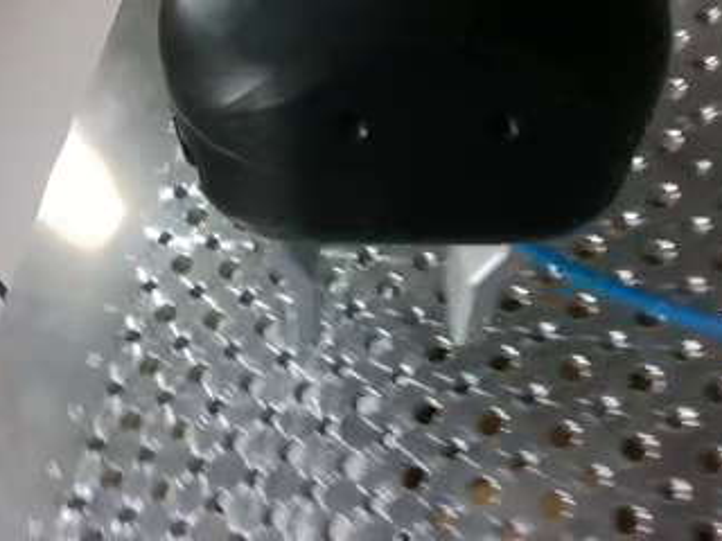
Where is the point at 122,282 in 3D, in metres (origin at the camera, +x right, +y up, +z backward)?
(-0.091, -0.005, -0.261)

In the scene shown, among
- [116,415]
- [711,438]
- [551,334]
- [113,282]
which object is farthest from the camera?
[113,282]

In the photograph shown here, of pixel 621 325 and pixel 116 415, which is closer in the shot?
pixel 621 325

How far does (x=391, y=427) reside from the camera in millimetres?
217

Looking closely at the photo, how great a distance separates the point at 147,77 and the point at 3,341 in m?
0.13

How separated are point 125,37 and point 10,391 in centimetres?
16.4

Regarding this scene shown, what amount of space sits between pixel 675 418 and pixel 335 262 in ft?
0.39

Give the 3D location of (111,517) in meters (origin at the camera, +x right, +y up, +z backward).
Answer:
(-0.083, -0.082, -0.225)

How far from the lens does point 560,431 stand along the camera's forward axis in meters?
0.21

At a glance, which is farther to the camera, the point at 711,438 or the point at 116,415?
the point at 116,415

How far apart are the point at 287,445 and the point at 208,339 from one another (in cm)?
5.0

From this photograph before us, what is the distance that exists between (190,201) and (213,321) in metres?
0.05

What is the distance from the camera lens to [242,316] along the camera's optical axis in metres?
0.24

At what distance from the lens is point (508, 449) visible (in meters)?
0.21

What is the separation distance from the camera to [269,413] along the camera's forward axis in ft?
0.75

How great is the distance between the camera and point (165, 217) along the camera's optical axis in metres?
0.27

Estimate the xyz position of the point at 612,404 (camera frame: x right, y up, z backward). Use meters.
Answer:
(0.074, -0.040, -0.206)

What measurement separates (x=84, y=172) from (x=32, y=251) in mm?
39

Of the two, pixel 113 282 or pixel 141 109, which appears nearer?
pixel 113 282

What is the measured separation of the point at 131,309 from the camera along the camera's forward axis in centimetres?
25.5

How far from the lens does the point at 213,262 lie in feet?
0.84

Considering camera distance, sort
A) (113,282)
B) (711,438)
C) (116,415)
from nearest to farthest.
(711,438) < (116,415) < (113,282)

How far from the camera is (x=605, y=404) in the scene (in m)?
0.21
